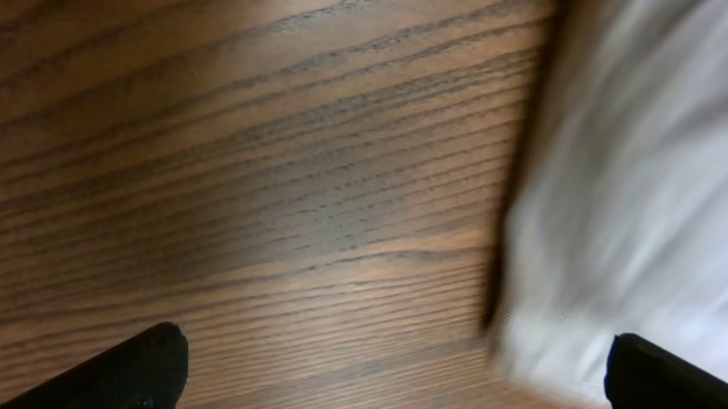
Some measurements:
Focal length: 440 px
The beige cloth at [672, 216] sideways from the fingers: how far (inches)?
For the beige cloth at [672, 216]: 5.9 in to the right.
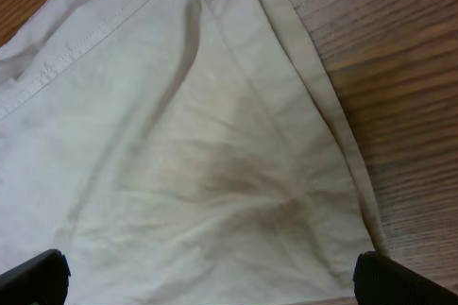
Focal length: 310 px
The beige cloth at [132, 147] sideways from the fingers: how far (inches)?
For the beige cloth at [132, 147]: 2.5 in to the left.
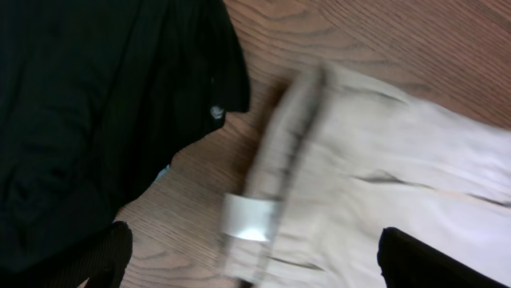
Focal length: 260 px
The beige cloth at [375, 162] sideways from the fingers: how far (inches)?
For the beige cloth at [375, 162]: 4.9 in to the right.
